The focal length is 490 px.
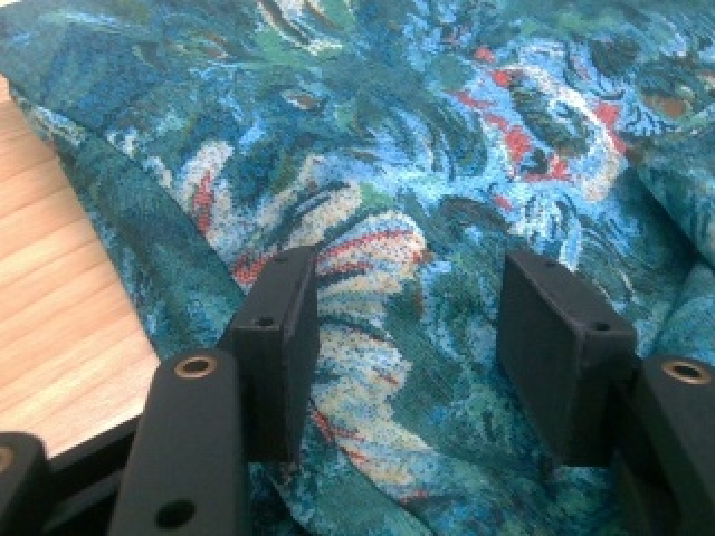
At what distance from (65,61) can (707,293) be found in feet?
0.513

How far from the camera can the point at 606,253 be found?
11.7 centimetres

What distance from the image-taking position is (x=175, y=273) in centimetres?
9.5

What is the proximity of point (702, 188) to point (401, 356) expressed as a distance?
3.22 inches

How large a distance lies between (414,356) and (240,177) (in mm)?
54

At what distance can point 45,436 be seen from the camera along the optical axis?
9.5 cm

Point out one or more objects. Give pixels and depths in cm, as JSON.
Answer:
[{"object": "teal floral cloth", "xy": [472, 144], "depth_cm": 14.2}]

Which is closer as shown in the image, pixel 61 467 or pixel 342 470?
pixel 61 467

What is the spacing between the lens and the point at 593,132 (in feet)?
0.492

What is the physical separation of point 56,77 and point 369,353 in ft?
0.323

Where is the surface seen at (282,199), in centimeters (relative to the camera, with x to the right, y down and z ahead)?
(-1.6, -1.5, 10.5)

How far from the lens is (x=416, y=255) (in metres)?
0.097

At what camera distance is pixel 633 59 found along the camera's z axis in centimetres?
17.0

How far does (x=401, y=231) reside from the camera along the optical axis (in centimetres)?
10.0

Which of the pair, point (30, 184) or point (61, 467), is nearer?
point (61, 467)

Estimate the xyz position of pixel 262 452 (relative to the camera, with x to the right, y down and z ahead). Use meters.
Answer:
(-0.014, 0.028, 0.073)

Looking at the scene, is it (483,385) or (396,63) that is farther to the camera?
(396,63)

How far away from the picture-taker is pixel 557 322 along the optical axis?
0.243 feet
